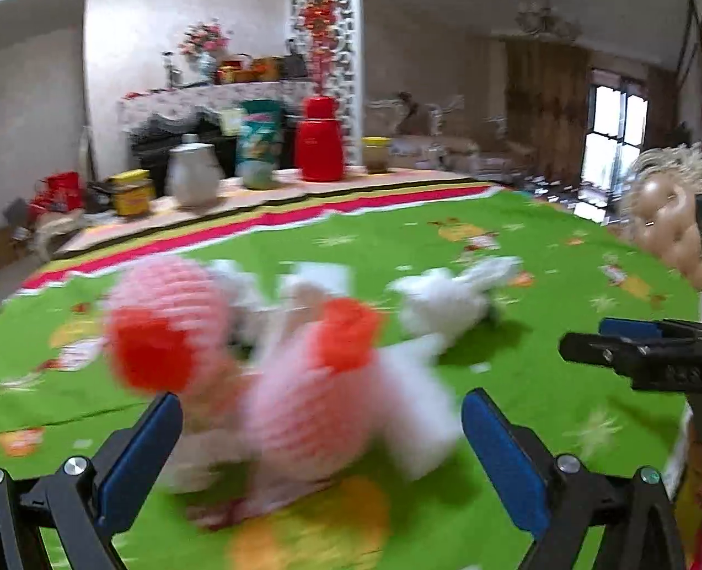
- Tell me the distance between the camera and the point at (567, 65). Use meters.
- roughly 3.64 m
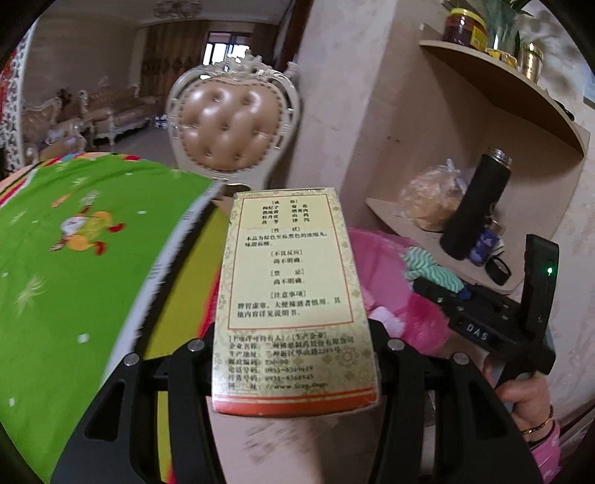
- Tell me the distance between the camera and the point at (427, 182). Use meters.
- roughly 0.38 m
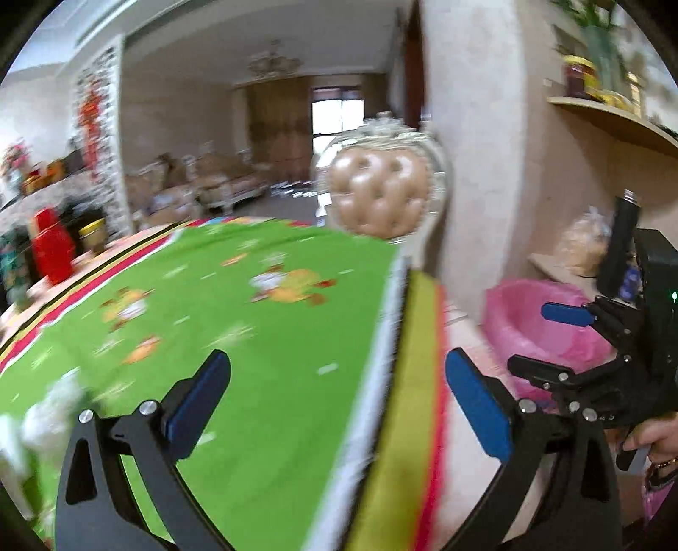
- Tell me the distance between the camera and the point at (390, 281). Use meters.
- roughly 0.43 m
